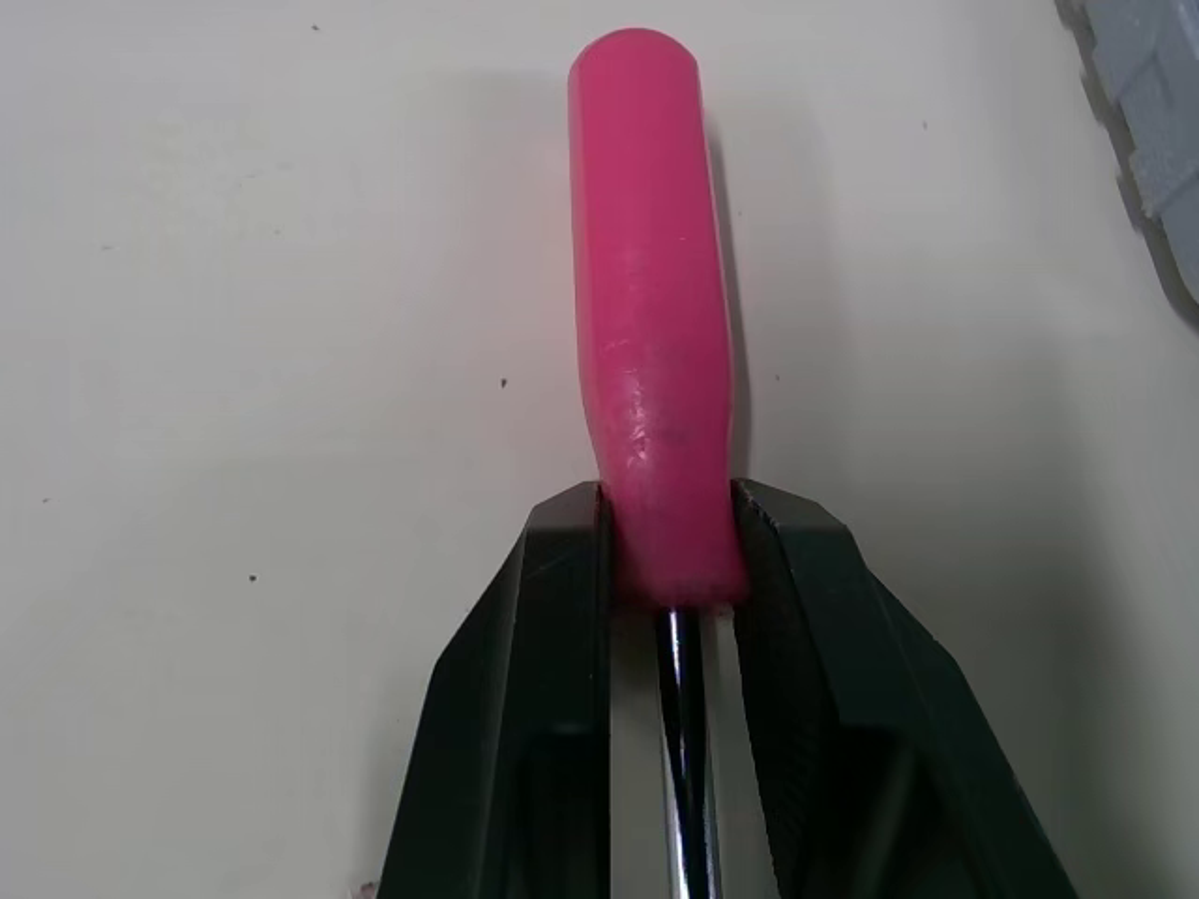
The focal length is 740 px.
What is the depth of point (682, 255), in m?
0.097
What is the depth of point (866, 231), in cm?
12.2
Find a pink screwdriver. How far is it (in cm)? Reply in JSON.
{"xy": [656, 366], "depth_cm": 9.2}
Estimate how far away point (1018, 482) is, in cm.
10.8
